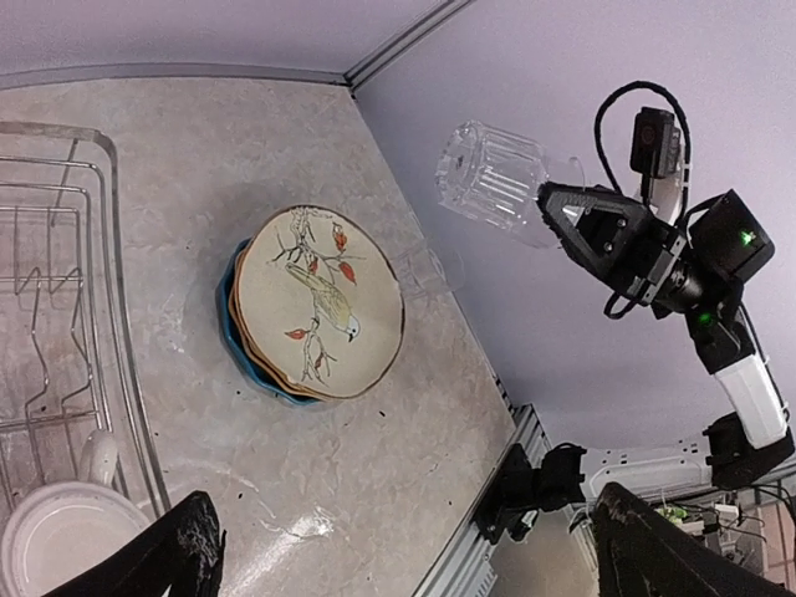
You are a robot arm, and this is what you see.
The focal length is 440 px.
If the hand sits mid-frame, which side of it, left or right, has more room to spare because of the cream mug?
right
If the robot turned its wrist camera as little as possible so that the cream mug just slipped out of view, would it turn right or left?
right
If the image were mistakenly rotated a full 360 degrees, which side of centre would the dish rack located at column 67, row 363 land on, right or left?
left
